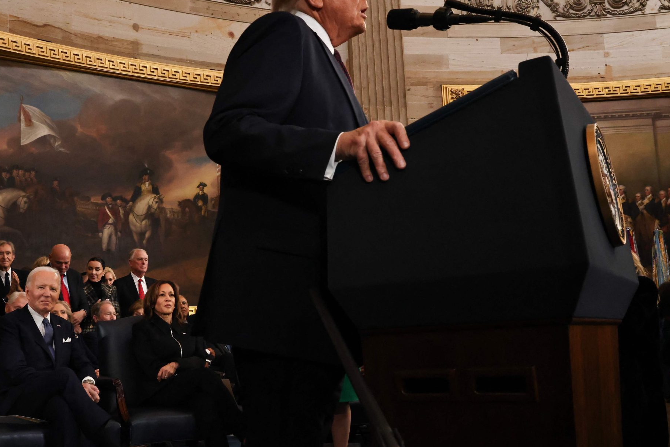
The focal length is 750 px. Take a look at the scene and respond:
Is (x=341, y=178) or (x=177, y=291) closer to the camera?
(x=341, y=178)

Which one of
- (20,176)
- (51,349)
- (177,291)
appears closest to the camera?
(51,349)

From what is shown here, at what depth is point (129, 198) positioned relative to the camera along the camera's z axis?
8.67 meters

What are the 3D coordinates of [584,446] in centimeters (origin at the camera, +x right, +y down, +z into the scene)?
(31, 28, 96)

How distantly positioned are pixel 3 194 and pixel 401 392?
7564 mm

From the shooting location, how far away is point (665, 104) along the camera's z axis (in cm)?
1111

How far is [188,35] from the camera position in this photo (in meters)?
9.43

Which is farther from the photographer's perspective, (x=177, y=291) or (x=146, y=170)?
(x=146, y=170)

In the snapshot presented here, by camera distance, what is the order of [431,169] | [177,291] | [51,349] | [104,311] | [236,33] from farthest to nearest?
1. [236,33]
2. [104,311]
3. [177,291]
4. [51,349]
5. [431,169]

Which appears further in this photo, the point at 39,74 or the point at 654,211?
the point at 654,211

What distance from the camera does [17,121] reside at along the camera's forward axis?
314 inches

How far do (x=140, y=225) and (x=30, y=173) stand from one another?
139cm

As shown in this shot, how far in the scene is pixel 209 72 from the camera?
936 centimetres

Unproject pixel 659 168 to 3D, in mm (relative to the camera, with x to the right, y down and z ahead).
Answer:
(4580, -777, 10980)

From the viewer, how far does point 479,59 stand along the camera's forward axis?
36.0 ft

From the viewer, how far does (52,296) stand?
450 cm

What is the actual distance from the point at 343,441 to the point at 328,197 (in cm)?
386

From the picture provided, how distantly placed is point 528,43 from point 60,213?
22.9 feet

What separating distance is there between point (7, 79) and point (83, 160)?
3.84ft

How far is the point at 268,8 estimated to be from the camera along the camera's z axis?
978 centimetres

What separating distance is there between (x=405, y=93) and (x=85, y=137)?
4.40 meters

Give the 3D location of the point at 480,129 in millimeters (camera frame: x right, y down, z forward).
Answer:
(197, -128, 1040)

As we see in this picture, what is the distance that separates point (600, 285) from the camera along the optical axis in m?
1.04
